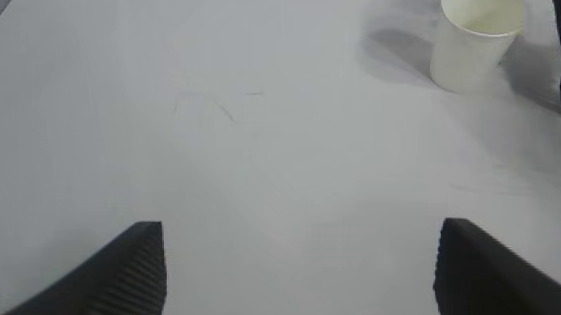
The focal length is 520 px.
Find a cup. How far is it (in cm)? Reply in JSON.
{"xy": [481, 23], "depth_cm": 47.3}
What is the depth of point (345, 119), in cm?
45.6
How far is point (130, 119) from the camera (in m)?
0.450
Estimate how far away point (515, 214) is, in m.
0.405
